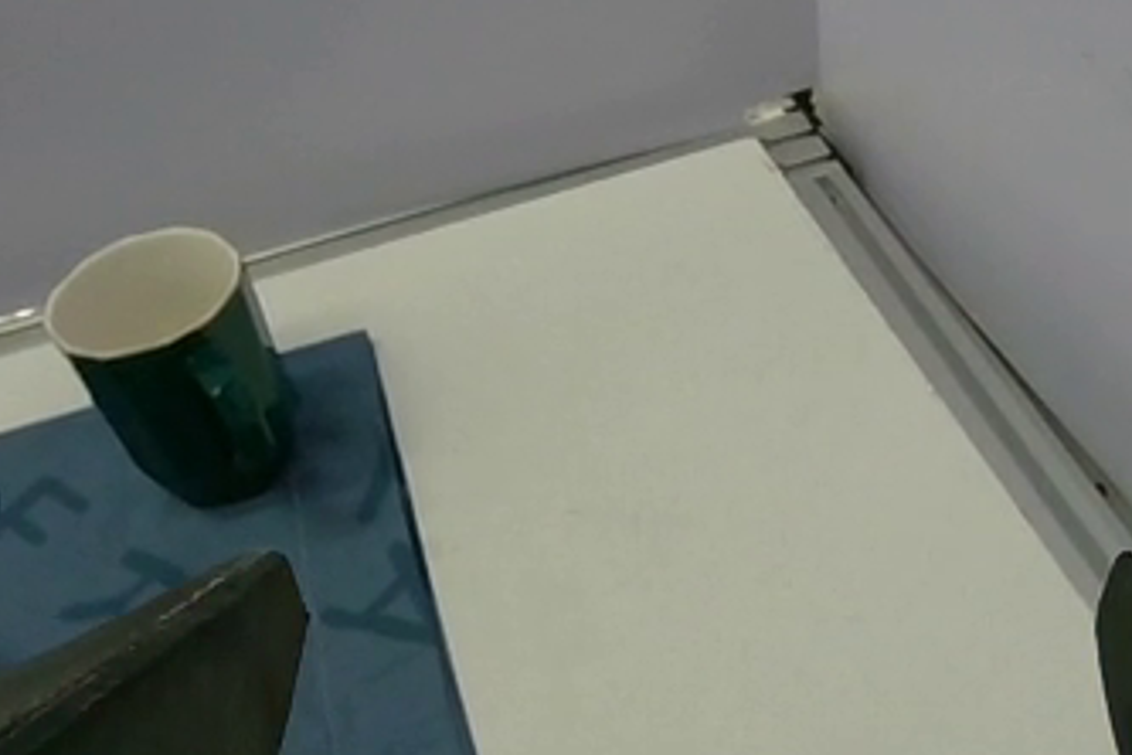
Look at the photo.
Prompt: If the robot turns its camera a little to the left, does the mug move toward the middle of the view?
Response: yes

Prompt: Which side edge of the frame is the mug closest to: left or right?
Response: left

